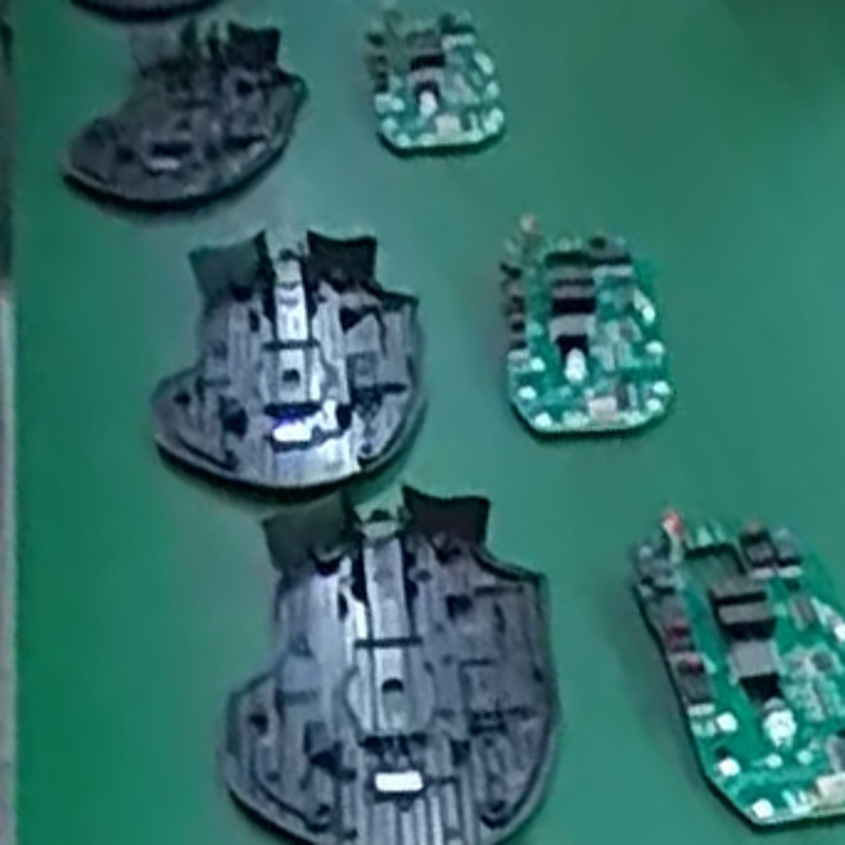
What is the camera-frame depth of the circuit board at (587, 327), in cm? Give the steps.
Edge pixels: (587, 236), (587, 437)
Actual size parallel to the image plane ≈ 5.9 cm
Size in the image = 437 − 236 = 201 px
Focal length ≈ 1750 px
Depth = focal length × actual size / size in the image = 1750 × 5.9 / 201 = 51.4 cm
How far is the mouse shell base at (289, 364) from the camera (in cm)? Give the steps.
Edge pixels: (152, 396), (424, 396)
Actual size parallel to the image plane ≈ 8.0 cm
Size in the image = 424 − 152 = 272 px
Depth = focal length × actual size / size in the image = 1750 × 8.0 / 272 = 51.5 cm
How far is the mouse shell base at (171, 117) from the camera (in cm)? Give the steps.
Edge pixels: (74, 135), (292, 133)
Actual size parallel to the image plane ≈ 7.7 cm
Size in the image = √((292 − 74)² + (135 − 133)²) = 218 px
Depth = focal length × actual size / size in the image = 1750 × 7.7 / 218 = 61.8 cm
